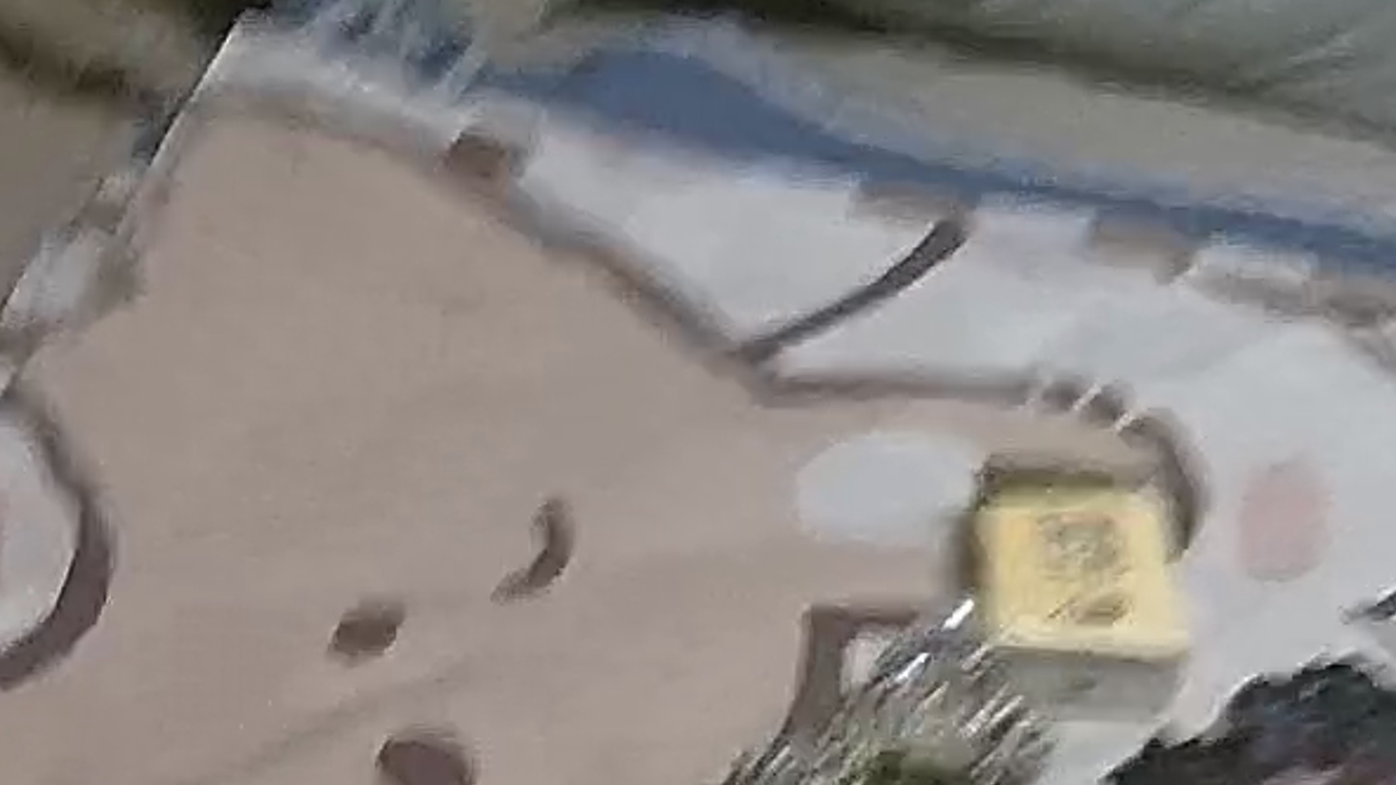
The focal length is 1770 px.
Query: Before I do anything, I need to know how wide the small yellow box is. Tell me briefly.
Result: About 0.056 m.
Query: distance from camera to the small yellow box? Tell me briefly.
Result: Around 0.466 m.
